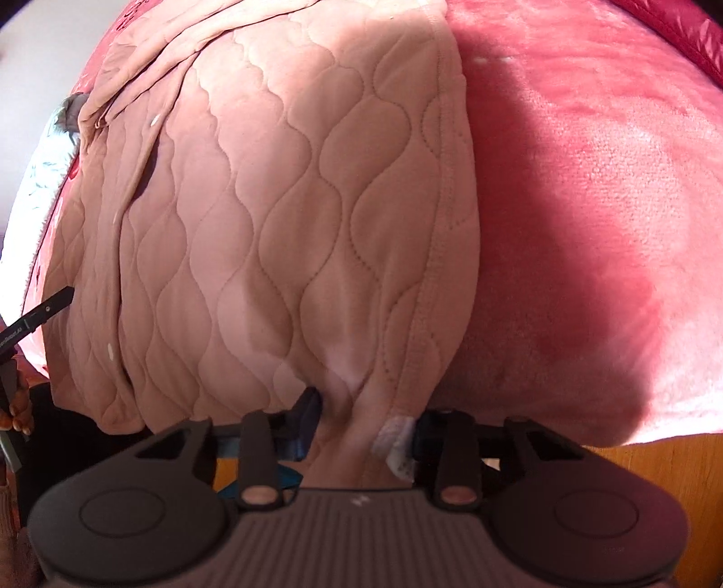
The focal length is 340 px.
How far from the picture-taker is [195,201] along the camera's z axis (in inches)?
6.57

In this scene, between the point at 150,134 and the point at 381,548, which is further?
the point at 150,134

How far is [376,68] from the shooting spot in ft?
0.43

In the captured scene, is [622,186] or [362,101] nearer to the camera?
[622,186]

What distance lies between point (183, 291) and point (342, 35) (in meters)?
0.18

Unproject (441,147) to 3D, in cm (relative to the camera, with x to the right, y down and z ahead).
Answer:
(2.9, -6.3, 11.2)

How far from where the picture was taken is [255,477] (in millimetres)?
61

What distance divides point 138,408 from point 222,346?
12.0 cm

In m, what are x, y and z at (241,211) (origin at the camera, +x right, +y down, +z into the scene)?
(-0.059, -0.052, 0.152)

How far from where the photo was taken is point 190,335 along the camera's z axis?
0.16 m

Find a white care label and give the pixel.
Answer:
(398, 446)

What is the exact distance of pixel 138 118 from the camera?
0.737 feet

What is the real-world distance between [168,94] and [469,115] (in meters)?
0.24

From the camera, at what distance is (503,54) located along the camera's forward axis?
12.7cm

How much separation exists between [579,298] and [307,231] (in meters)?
0.11

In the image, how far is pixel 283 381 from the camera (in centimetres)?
14.1

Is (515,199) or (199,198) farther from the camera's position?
(199,198)

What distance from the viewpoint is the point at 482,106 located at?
12.6 centimetres
